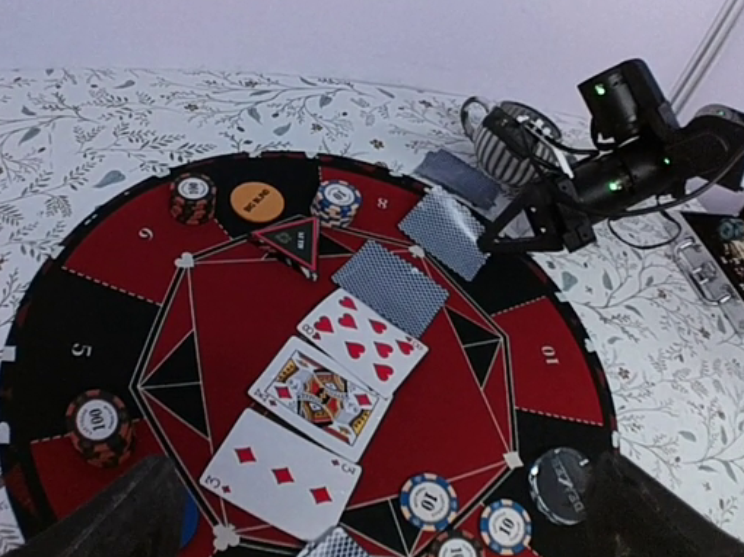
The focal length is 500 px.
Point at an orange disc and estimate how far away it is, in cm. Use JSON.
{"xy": [258, 203], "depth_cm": 42.9}
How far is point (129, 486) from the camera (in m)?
0.076
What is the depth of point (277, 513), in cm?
25.7
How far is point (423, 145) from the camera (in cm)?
58.6
